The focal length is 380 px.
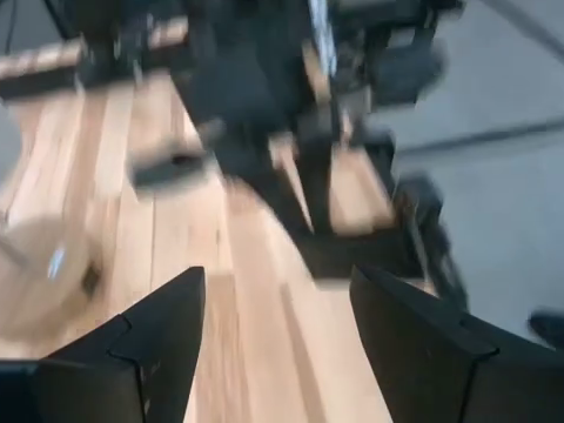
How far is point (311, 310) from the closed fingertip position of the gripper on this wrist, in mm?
278

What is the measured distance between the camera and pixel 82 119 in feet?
2.025

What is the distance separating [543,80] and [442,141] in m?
0.732

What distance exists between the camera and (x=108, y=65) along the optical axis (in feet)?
2.186

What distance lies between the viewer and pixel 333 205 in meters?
0.461

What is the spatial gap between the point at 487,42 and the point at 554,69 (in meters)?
0.404

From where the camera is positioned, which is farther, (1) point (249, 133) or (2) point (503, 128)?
(2) point (503, 128)

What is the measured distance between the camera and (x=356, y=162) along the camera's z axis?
0.505 meters

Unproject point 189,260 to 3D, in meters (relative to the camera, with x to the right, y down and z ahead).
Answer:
(-0.105, 0.055, 0.422)

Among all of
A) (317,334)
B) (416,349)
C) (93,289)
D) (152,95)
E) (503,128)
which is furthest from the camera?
(503,128)

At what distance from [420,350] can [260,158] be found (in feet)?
0.533

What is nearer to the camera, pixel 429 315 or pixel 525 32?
pixel 429 315

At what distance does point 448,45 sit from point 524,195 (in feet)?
4.005

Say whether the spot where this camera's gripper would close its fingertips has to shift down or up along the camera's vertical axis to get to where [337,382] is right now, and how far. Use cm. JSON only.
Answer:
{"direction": "down", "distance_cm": 12.8}

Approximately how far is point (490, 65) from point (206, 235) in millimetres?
2284

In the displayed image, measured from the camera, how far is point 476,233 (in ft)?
4.771

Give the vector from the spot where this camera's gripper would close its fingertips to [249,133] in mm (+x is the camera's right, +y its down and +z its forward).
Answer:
(-19, -64, 106)

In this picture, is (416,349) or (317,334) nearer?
(416,349)

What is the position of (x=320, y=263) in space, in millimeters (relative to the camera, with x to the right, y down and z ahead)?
(23, 33, 242)

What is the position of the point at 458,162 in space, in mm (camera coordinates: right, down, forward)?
(752, -208, 1700)

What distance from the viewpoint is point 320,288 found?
390 mm

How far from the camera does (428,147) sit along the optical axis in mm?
1776

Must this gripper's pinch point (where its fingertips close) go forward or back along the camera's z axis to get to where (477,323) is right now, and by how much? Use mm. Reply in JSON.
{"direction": "back", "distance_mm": 37}

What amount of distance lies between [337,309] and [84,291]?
26.2cm

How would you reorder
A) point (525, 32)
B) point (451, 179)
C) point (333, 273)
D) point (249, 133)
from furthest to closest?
point (525, 32) > point (451, 179) > point (333, 273) > point (249, 133)

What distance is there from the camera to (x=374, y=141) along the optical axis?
1.694 feet

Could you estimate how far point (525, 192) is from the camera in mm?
1571
